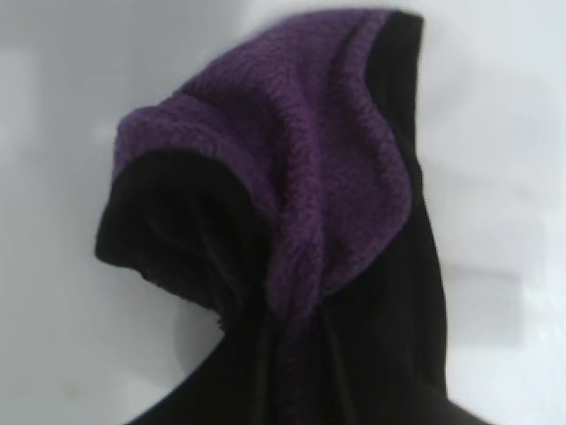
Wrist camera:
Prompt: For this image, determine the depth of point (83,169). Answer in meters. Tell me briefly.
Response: The estimated depth of point (83,169) from the camera is 0.131 m.

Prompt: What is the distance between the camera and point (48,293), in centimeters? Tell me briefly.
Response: The depth of point (48,293) is 13.5 cm.

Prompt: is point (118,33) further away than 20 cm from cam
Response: No.

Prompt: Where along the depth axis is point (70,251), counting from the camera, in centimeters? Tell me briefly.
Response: Point (70,251) sits 13.4 cm from the camera.

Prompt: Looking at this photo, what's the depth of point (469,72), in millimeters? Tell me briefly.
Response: In camera coordinates, point (469,72) has a depth of 121 mm.

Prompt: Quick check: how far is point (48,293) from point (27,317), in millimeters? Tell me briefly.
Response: Taking depth into account, point (48,293) and point (27,317) are 10 mm apart.

